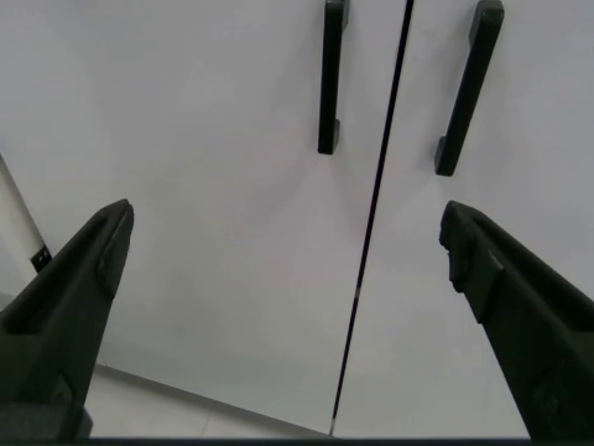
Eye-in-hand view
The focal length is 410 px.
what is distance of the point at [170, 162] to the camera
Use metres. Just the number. 0.354
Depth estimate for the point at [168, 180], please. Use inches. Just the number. 14.5
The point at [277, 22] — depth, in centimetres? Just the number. 26.0
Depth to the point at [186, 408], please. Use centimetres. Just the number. 70.3
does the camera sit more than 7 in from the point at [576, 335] No
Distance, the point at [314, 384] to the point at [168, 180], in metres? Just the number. 0.335
